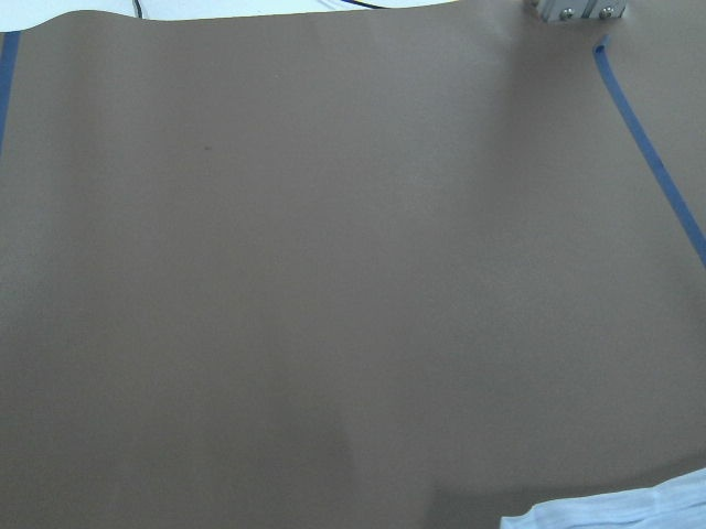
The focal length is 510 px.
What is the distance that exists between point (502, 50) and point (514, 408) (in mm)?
254

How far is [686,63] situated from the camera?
375mm

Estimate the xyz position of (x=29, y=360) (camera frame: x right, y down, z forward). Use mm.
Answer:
(-152, 44, 240)

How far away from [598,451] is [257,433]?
160mm

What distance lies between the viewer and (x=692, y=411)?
25.4cm

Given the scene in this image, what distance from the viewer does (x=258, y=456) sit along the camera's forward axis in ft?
0.751

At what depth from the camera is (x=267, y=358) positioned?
0.819 feet

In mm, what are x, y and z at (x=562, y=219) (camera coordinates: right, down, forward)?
(123, -28, 302)

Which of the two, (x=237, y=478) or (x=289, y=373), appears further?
(x=289, y=373)

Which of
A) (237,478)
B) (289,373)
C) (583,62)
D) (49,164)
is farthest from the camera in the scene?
(583,62)

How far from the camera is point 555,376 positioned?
0.257 meters

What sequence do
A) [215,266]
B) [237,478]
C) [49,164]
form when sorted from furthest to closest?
[49,164]
[215,266]
[237,478]

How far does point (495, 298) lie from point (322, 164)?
0.416 feet

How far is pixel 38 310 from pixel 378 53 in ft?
0.861

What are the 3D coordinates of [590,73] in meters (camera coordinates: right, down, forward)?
(0.168, -0.137, 0.362)

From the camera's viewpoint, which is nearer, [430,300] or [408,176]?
[430,300]

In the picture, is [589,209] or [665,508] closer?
[665,508]

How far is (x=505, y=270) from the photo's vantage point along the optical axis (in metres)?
0.283

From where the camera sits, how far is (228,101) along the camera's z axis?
1.063 ft

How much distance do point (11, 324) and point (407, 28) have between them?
1.018 ft

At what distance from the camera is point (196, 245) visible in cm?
27.5

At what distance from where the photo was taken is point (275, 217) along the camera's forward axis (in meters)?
0.287

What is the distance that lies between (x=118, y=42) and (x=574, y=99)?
30.7 cm
